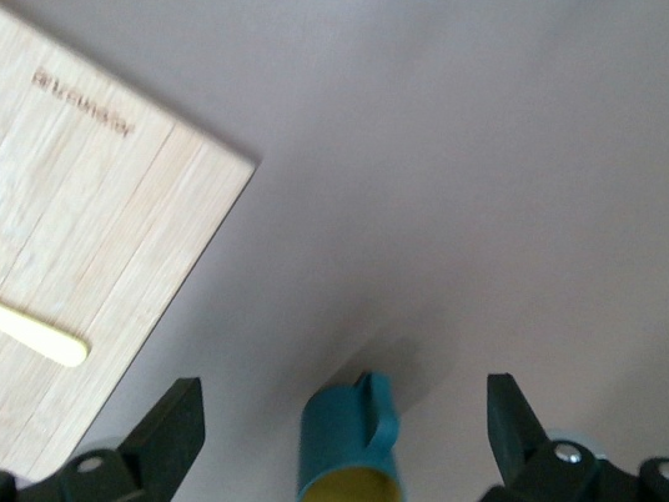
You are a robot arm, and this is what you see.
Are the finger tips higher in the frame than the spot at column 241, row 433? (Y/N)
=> Y
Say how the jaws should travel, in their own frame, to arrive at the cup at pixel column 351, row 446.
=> left 0.7 cm, down 13.0 cm and forward 16.1 cm
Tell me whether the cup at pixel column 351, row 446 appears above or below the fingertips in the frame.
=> below
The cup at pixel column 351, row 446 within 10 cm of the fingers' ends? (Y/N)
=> N
